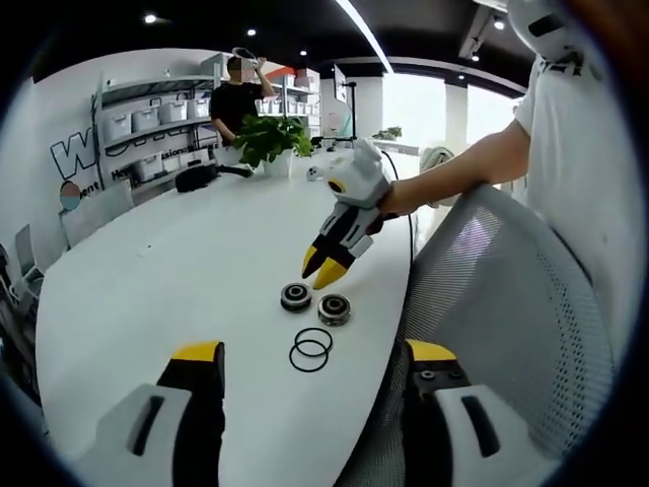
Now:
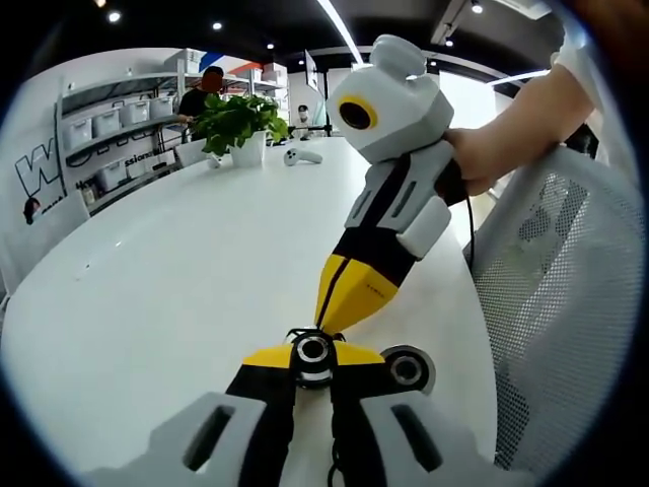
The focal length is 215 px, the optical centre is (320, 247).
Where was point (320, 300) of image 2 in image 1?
[304, 267]
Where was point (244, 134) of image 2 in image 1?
[275, 151]
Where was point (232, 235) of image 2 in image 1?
[263, 234]
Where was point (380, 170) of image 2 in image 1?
[341, 207]
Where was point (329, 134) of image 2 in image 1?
[352, 146]
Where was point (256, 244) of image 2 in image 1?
[277, 241]
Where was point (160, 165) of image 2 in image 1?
[195, 162]
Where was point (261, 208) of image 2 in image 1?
[283, 217]
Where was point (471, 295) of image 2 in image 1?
[400, 283]
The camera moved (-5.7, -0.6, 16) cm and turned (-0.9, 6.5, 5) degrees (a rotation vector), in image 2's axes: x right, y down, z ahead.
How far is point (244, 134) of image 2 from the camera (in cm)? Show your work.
Same point in image 1: (275, 151)
Lens distortion: too large to triangulate
Depth by eye ≈ 61.9 cm
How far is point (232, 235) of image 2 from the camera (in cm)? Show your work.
Same point in image 1: (263, 234)
Lens distortion: small
Without the rotation = (263, 234) rotated by (0.9, -6.5, -5) degrees = (235, 236)
Disparity in x = 235 - 232 = 3 px, too small to triangulate
Depth by eye ≈ 28.5 cm
